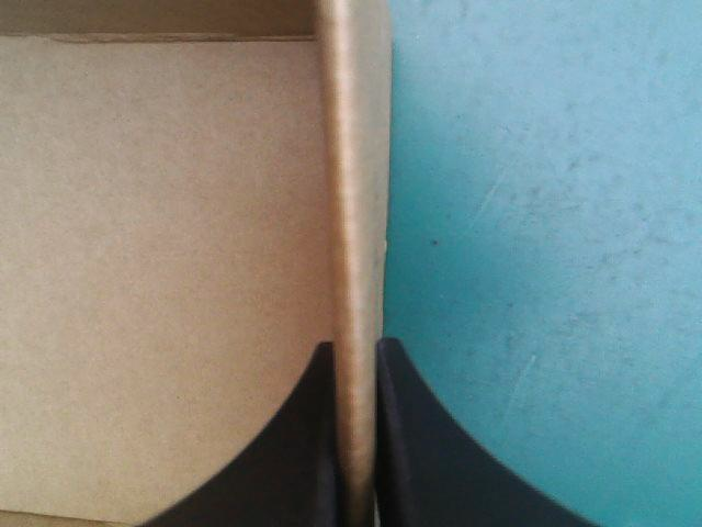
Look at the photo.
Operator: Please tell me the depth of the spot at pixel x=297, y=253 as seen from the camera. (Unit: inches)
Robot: 6.9 in
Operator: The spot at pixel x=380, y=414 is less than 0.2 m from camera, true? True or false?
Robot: True
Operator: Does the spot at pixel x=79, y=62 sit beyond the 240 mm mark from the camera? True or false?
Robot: False
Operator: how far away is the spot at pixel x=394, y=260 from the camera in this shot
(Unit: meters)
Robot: 0.177 m
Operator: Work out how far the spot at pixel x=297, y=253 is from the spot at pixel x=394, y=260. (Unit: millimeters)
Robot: 32 mm
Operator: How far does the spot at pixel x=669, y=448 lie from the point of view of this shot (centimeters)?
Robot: 17.4 cm
